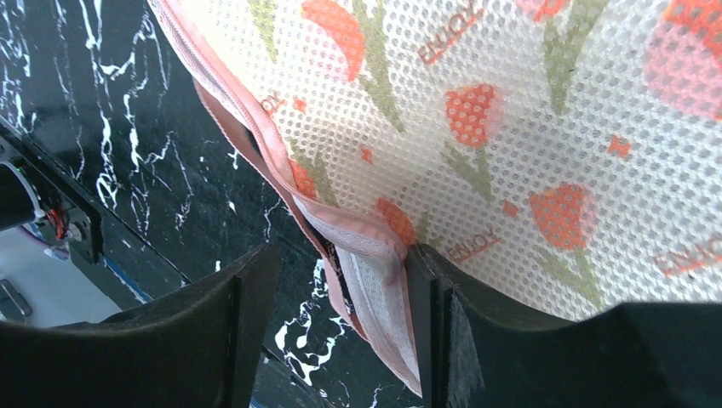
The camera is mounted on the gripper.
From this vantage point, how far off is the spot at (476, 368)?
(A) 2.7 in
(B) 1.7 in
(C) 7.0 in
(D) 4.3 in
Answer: (A)
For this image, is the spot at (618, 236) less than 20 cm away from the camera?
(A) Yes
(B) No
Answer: (A)
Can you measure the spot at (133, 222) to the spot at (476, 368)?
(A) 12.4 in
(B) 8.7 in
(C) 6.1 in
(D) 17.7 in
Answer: (A)
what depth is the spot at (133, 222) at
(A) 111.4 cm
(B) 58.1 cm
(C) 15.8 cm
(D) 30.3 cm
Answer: (D)
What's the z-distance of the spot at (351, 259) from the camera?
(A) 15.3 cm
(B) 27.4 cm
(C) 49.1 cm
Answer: (A)
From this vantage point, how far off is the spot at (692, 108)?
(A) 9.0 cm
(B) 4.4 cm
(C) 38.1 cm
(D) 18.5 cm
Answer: (A)
